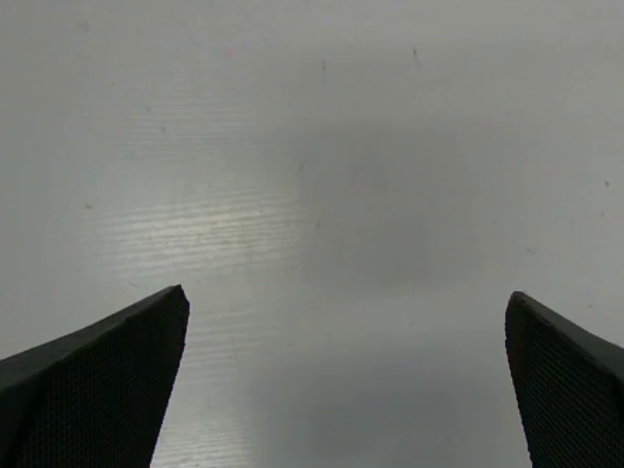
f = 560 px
Give the depth of the spot at (188,357) relative to the camera. Report lengths in inches. Number only. -> 13.6
How far away does the spot at (27,177) sit from the point where this was shot? Report lengths in inches. Number only. -> 13.8
Is the spot at (118,340) at a shallower depth than the spot at (538,137)? -> Yes.
Could you estimate how far the spot at (388,183) is from the camera? Report lengths in inches. Number only. -> 14.3
How far apart are the spot at (27,177) and the spot at (118,340) in real space, point to point? Report lengths in inches. Number only. -> 11.0
Tell me the distance between the camera and the spot at (314,26). Report lengths in inches. Number only. -> 14.6
Could you estimate how far the spot at (570,106) is from the camera? Report lengths in inches. Number only. -> 14.8
